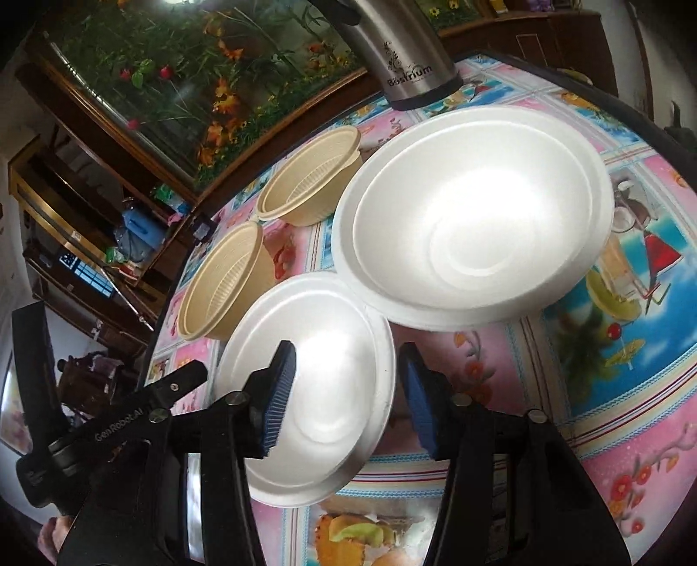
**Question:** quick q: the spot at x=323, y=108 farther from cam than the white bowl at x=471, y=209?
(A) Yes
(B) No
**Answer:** A

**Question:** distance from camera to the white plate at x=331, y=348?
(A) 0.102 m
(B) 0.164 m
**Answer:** B

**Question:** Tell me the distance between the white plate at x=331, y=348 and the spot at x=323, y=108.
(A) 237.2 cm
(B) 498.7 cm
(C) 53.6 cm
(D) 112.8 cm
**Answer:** D

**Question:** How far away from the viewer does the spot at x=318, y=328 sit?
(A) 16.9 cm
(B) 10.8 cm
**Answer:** A

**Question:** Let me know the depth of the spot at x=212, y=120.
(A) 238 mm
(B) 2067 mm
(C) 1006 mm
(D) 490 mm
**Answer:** C

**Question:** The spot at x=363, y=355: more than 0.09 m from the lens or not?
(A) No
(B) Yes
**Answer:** B

